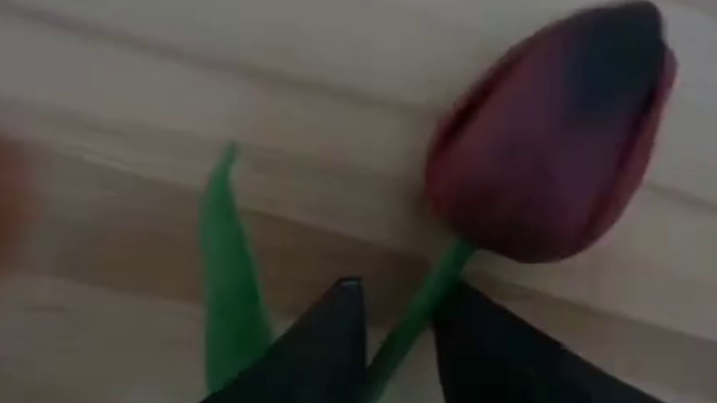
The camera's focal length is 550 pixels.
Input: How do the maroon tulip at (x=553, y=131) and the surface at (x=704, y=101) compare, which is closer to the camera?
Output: The maroon tulip at (x=553, y=131) is in front.
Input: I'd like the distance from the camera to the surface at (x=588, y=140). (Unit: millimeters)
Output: 76 millimeters or so.
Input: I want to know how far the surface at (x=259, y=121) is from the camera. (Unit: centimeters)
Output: Close to 10.4 centimeters.
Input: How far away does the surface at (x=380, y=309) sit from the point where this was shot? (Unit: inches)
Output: Somewhere near 4.3 inches.
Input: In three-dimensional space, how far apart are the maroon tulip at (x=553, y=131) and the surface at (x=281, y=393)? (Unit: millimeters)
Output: About 50 millimeters apart.
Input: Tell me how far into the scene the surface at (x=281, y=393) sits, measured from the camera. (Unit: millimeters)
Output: 60 millimeters or so.
